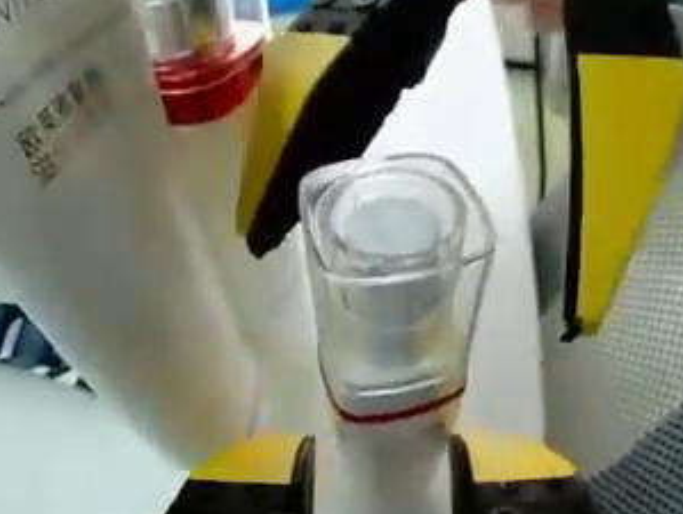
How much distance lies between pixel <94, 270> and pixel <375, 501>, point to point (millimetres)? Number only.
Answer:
127
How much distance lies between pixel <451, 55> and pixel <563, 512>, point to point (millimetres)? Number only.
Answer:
409
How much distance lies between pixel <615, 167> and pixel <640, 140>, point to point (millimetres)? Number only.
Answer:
7
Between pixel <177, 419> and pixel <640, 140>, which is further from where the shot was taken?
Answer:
pixel <177, 419>
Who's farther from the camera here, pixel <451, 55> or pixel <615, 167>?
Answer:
pixel <451, 55>
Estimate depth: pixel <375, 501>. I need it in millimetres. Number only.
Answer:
152
